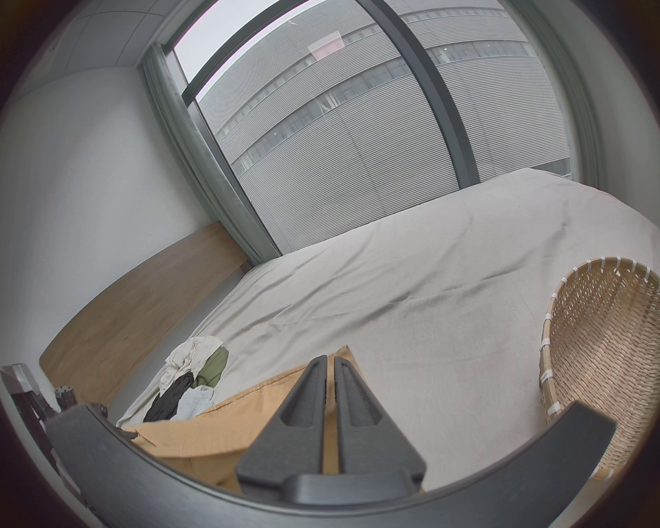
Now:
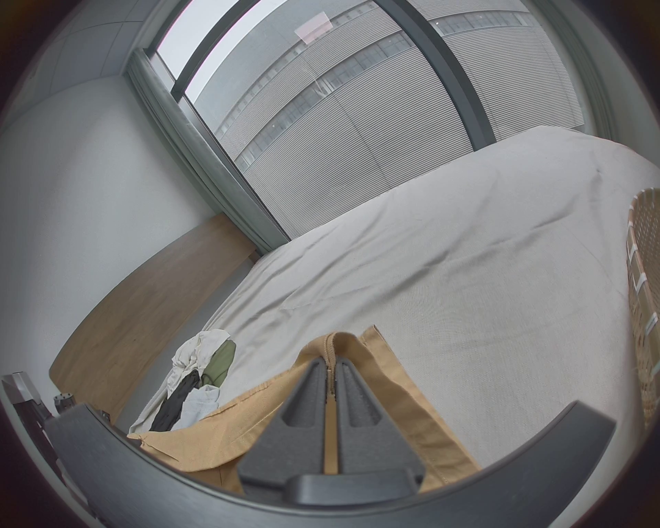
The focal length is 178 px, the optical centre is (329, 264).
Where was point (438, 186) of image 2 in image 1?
[418, 224]
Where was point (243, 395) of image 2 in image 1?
[238, 394]
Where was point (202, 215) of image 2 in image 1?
[200, 221]
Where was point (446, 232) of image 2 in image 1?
[413, 274]
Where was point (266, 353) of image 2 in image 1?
[258, 361]
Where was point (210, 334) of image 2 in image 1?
[204, 340]
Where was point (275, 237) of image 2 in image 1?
[267, 250]
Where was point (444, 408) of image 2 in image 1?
[388, 407]
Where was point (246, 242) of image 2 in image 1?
[239, 252]
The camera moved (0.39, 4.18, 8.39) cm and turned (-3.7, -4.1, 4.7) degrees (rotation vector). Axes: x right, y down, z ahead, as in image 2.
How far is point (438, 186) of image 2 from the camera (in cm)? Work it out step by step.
In image 1: (418, 224)
Lens distortion: too large to triangulate
Depth ~ 52.2 cm
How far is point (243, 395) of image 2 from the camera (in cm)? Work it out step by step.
In image 1: (238, 394)
Lens distortion: too large to triangulate
Depth ~ 27.0 cm
